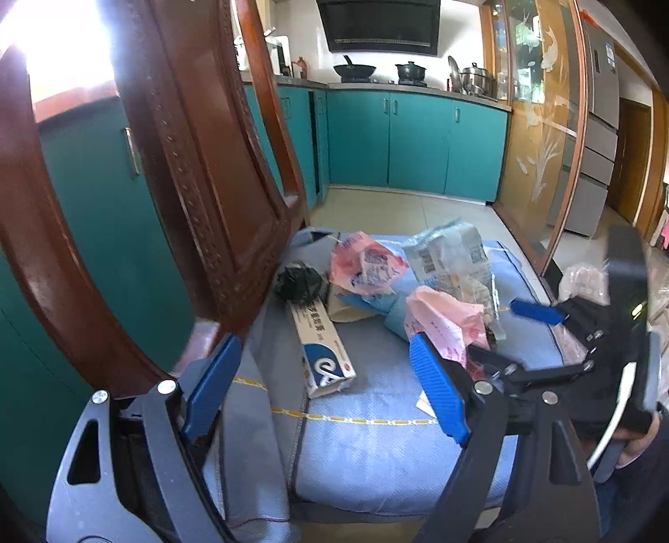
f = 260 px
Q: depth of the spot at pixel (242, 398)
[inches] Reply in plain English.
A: The spot at pixel (242, 398) appears at a camera distance of 7.6 in.
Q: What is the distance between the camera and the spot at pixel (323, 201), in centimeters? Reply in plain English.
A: The distance between the lens and the spot at pixel (323, 201) is 163.7 cm.
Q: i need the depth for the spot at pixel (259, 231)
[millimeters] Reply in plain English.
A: The camera sees the spot at pixel (259, 231) at a depth of 277 mm.
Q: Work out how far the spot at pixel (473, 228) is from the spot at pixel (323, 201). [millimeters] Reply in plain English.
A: The real-world distance between the spot at pixel (473, 228) and the spot at pixel (323, 201) is approximately 1462 mm.
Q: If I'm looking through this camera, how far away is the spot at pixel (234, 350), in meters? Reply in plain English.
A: The range from the camera to the spot at pixel (234, 350) is 0.101 m.
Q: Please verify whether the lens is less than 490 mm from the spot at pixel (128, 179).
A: yep
